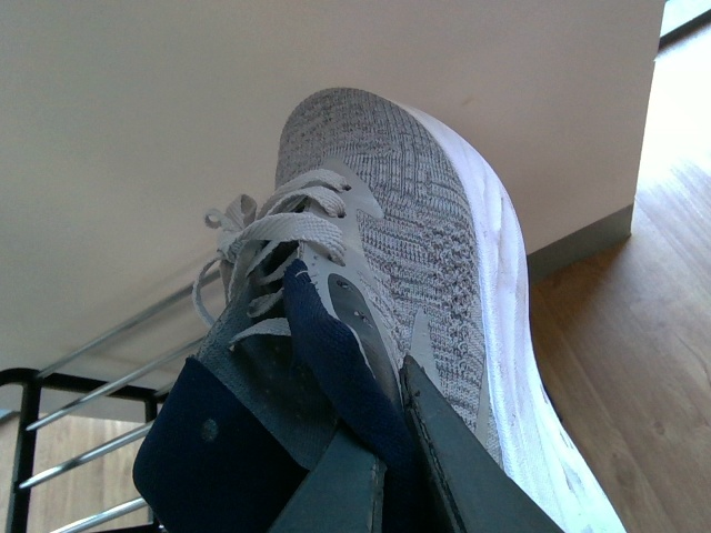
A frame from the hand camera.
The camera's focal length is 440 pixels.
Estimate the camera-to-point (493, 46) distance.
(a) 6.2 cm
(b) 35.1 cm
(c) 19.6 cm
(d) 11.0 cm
(b)
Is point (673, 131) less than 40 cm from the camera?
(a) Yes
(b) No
(b)
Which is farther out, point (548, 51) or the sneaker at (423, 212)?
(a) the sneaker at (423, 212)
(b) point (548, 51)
(b)
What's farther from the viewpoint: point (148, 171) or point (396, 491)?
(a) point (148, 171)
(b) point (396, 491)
(a)
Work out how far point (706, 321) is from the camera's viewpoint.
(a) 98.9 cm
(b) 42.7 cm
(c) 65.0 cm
(c)
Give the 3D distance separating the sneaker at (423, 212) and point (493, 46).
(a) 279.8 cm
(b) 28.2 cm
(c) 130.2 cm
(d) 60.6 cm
(b)
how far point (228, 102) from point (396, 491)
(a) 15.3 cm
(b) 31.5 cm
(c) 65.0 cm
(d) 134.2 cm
(b)
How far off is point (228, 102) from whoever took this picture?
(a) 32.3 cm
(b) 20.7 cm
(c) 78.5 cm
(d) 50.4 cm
(a)
